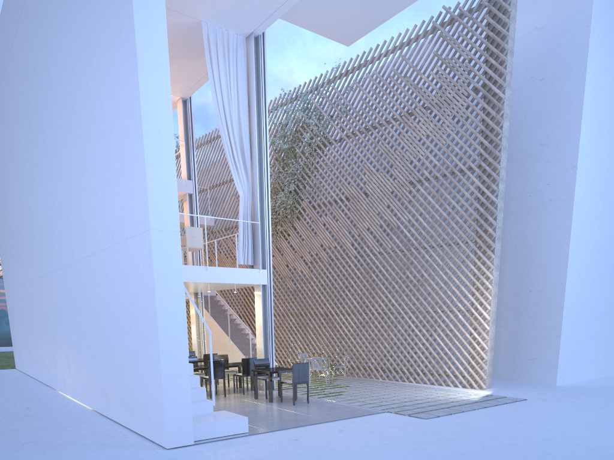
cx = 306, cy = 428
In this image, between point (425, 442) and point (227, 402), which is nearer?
point (425, 442)

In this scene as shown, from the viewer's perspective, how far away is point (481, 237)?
559 centimetres

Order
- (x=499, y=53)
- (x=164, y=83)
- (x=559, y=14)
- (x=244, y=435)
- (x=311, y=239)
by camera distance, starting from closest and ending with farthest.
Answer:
1. (x=164, y=83)
2. (x=244, y=435)
3. (x=499, y=53)
4. (x=559, y=14)
5. (x=311, y=239)

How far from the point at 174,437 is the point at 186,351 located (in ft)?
1.89

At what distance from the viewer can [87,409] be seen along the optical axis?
15.9ft

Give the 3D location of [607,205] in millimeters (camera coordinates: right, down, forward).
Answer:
(3704, -2755, 6089)

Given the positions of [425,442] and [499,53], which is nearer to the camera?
[425,442]

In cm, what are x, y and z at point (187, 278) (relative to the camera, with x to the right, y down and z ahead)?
(-124, -155, 510)

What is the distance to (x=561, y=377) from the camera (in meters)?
6.13

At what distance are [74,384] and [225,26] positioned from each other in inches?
157

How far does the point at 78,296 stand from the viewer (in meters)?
4.66

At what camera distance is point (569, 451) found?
3.12 metres

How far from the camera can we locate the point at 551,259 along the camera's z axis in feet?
19.4

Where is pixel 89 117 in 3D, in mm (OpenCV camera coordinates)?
(-1598, -2290, 3628)

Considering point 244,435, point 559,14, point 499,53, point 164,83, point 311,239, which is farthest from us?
point 311,239

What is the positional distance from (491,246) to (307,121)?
3497mm

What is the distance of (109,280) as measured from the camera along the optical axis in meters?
3.80

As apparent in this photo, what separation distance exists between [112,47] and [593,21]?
5180mm

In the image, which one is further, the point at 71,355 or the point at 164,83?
the point at 71,355

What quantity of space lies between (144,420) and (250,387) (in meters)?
2.44

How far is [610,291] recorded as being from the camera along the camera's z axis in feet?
21.4

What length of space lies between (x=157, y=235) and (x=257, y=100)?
10.8 feet

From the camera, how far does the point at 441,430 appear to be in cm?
376
